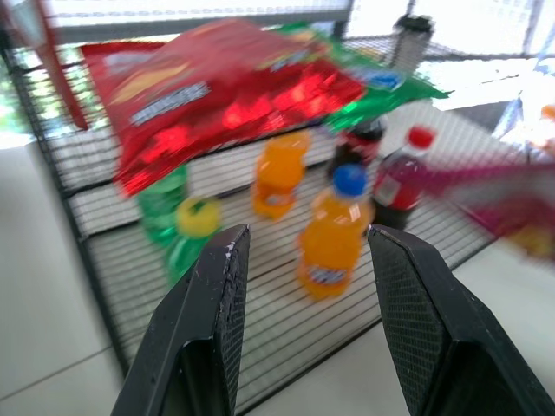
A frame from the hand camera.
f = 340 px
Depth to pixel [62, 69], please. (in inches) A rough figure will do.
7 in

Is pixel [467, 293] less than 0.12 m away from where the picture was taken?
Yes

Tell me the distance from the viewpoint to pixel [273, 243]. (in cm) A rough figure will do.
42 cm

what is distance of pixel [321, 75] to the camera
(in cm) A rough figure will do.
20 cm

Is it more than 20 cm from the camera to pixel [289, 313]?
Yes

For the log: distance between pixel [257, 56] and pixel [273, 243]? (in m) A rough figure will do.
0.25 m

